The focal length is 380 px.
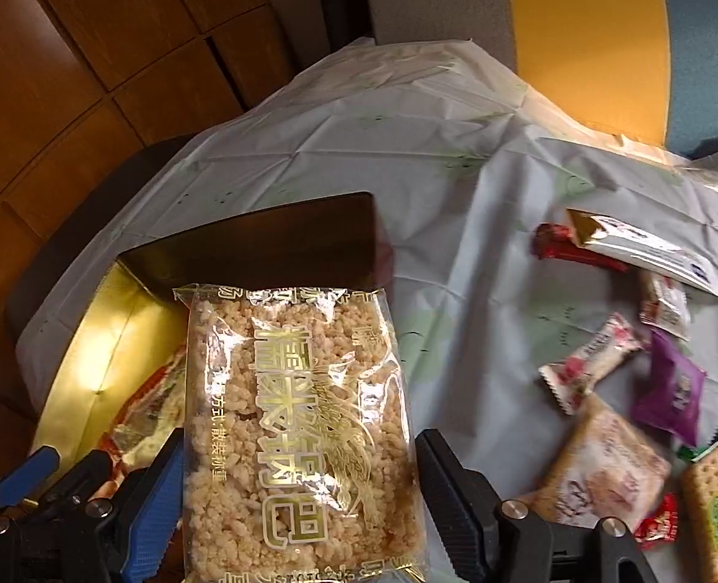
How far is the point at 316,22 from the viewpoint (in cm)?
111.1

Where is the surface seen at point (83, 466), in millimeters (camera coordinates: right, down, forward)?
(-143, 90, 141)

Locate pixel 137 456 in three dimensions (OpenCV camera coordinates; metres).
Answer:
(-0.161, 0.120, 0.221)

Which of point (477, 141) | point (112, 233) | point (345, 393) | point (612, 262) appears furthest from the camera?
point (112, 233)

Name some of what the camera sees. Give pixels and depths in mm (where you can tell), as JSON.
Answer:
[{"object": "long white sachet", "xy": [643, 254]}, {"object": "tablecloth", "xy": [484, 284], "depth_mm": 253}, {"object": "beige bag", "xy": [600, 473], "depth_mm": 143}, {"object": "purple packet", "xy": [670, 394]}]

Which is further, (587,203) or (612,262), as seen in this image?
(587,203)

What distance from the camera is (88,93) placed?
661 millimetres

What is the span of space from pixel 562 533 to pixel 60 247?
82.3cm

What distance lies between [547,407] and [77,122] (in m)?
1.039

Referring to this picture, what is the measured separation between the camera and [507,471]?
17.4 cm

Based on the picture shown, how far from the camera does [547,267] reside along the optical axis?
25.1 cm

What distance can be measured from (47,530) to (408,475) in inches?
3.95

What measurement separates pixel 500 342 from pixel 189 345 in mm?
182

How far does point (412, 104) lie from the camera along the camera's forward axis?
18.15 inches

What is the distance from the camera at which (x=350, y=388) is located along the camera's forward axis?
11.2 centimetres

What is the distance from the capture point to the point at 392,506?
0.309ft

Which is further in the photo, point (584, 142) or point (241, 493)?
point (584, 142)

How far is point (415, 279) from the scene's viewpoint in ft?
0.884
